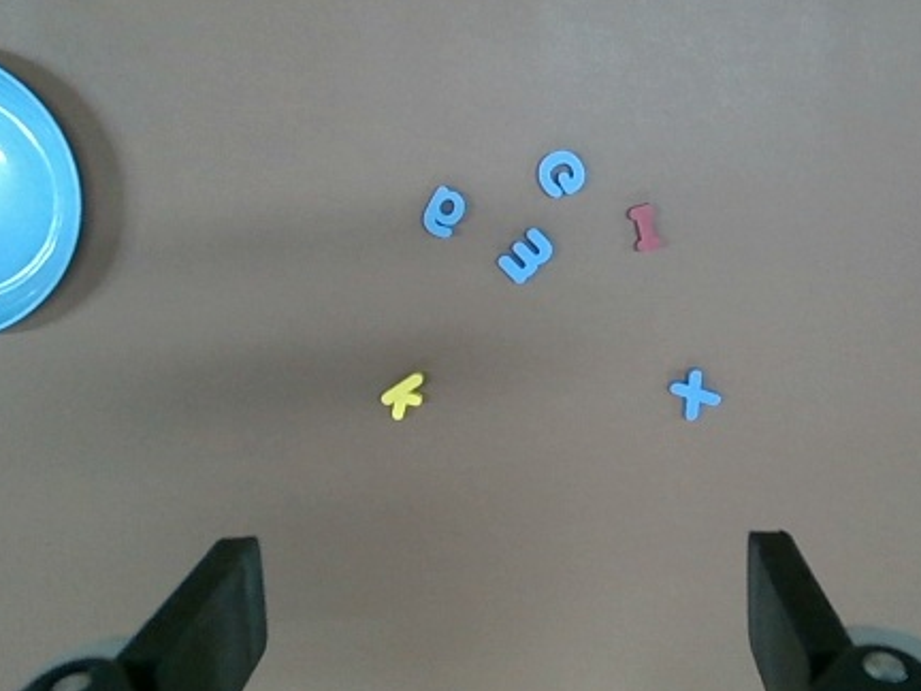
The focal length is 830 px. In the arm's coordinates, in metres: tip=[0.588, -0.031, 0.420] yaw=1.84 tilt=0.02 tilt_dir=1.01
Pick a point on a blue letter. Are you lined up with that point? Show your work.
Blue letter: at (529, 259)
Going straight down, the gripper lands at: (532, 255)
Offset right in the picture ≈ -0.002 m
Offset up in the picture ≈ -0.003 m
Picture right, in the arm's axes = (cos(yaw), sin(yaw)) = (cos(1.84), sin(1.84)) = (-0.266, 0.964)
Picture up, in the arm's axes = (-sin(yaw), cos(yaw)) = (-0.964, -0.266)
Move = offset right · picture right + offset up · picture up = -0.002 · (-0.266, 0.964) + (-0.003) · (-0.964, -0.266) = (0.003, -0.001) m
Target = tip + move = (0.588, -0.031) + (0.003, -0.001) = (0.591, -0.032) m
Distance to move = √(0.003² + (-0.001)²) = 0.003 m
Lined up (within 0.02 m)? 0.003 < 0.02, so yes
